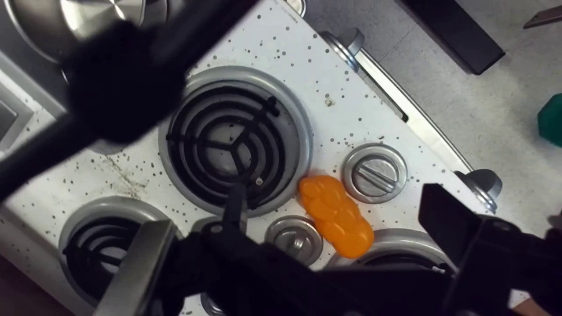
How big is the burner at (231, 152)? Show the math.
Actual size: about 13.4 cm
Endpoints: (199, 206), (276, 80)
Size in the image = sqrt((276 - 199)^2 + (206 - 80)^2) = 148 px
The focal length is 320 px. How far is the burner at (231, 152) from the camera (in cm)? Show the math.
Distance from the camera = focal length * actual size / size in the image = 320 * 13.4 / 148 = 29.0 cm
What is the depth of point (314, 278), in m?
0.080
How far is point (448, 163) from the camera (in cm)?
27.7
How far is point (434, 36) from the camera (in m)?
0.792
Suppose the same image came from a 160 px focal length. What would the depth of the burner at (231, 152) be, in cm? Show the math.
Distance from the camera = focal length * actual size / size in the image = 160 * 13.4 / 148 = 14.5 cm
